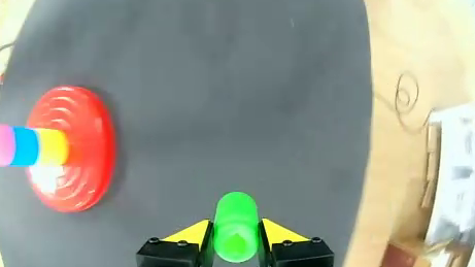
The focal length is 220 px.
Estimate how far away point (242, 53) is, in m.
0.241
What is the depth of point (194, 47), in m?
0.240
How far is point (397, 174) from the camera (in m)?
1.020
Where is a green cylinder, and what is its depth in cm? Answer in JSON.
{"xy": [236, 217], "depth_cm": 12.0}
